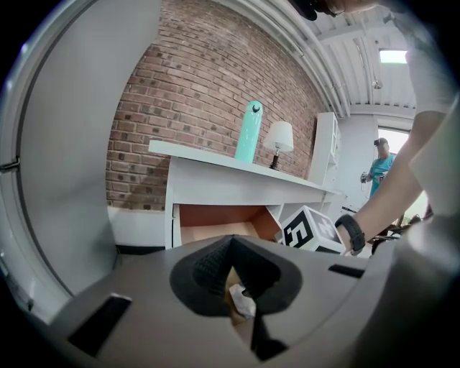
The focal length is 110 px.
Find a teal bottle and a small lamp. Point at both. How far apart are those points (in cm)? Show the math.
Teal bottle: pixel (245, 152), depth ≈ 32.8 cm
Small lamp: pixel (278, 139), depth ≈ 59.2 cm
Gap in the image plane ≈ 29.3 cm
Depth gap = 59.2 − 32.8 = 26.4 cm
Straight-line distance = √(gap in the image plane² + depth gap²) = √(29.3² + 26.4²) = 39.4 cm
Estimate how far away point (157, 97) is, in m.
0.451
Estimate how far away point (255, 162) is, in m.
0.916
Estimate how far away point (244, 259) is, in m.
0.086
